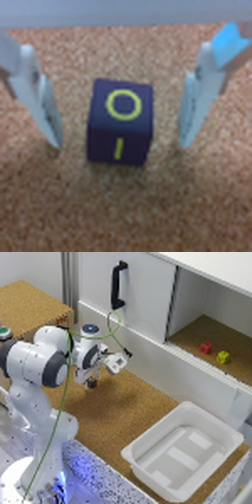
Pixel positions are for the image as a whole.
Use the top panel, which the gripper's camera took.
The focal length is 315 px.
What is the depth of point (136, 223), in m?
0.17
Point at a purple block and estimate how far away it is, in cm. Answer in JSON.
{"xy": [121, 124], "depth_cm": 16.1}
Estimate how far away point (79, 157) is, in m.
0.19
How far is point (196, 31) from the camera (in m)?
0.27
